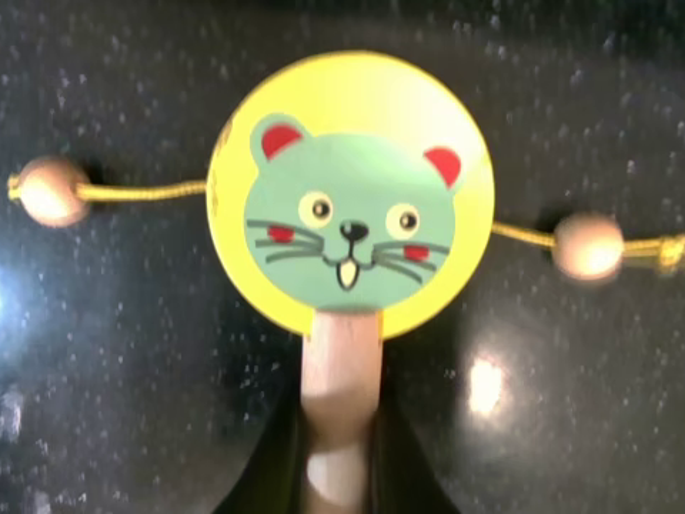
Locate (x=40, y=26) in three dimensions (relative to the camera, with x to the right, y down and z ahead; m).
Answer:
(-0.059, -0.045, 0.091)

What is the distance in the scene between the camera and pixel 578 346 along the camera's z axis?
0.100 m

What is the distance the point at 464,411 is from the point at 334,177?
2.33 inches

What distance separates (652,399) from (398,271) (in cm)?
6.7

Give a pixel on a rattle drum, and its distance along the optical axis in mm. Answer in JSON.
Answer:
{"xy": [348, 214], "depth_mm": 82}

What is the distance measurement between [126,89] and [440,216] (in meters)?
0.067

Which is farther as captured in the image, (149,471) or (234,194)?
(149,471)

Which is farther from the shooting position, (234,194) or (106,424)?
(106,424)

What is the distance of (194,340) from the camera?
100 mm

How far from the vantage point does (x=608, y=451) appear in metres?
0.103

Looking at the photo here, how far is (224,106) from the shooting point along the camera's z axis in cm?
9.3

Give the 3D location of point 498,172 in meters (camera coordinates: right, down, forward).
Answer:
(0.032, -0.017, 0.095)

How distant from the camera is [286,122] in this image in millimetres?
79

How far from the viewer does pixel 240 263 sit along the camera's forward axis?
8.4cm

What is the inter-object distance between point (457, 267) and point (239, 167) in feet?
0.141

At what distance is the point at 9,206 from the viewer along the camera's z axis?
0.095m

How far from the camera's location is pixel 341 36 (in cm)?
9.1
